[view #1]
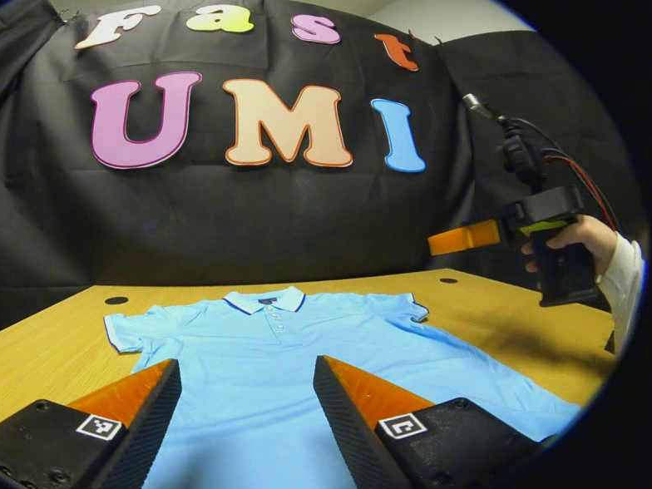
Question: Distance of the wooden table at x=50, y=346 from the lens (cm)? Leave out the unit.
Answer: 17.8

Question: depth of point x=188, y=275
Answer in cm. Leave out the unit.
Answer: 58.2

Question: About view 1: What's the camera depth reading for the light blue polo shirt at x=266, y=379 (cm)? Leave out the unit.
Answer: 22.4

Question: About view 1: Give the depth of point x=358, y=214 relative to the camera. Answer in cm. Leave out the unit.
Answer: 72.2

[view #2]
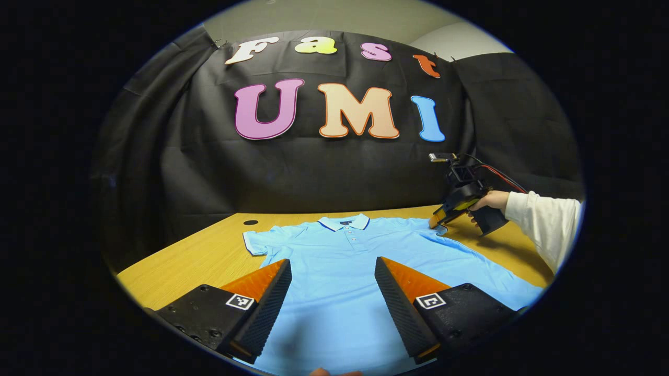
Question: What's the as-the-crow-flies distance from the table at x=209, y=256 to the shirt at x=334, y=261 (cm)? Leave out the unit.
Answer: 26.4

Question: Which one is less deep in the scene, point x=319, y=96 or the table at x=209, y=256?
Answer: table at x=209, y=256

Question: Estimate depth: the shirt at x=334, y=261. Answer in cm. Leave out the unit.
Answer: 27.5

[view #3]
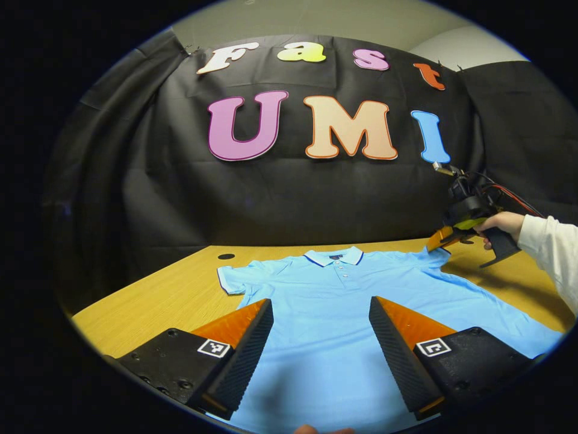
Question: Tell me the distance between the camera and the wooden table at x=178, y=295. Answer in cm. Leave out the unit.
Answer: 29.0

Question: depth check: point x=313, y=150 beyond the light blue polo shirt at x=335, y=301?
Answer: Yes.

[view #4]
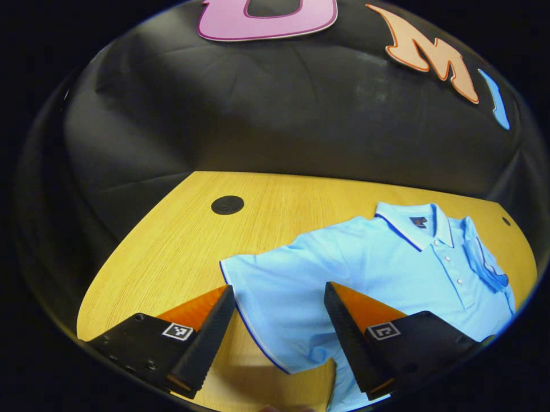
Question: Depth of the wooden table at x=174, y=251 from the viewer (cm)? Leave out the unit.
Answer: 19.8

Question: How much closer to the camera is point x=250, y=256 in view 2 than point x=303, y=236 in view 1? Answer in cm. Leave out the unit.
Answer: 38.9

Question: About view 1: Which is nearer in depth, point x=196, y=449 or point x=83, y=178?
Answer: point x=196, y=449

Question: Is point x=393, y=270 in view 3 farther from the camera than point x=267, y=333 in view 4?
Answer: Yes.

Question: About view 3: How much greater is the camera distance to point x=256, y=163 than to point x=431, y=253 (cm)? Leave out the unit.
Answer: 30.7

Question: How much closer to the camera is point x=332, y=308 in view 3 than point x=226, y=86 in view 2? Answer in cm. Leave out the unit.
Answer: 29.0

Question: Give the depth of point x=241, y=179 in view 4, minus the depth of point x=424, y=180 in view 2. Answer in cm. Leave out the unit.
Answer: -30.9

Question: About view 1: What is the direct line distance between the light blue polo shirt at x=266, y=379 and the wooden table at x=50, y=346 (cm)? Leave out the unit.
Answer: 30.0

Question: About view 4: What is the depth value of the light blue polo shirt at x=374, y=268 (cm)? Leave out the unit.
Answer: 17.8

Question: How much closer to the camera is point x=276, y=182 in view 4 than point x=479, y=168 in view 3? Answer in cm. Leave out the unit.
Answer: 15.1

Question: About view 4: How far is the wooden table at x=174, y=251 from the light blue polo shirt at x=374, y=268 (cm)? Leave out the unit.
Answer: 24.3

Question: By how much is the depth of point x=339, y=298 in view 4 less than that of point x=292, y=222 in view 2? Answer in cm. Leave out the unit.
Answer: 44.6

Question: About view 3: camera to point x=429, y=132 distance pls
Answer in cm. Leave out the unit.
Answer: 56.3

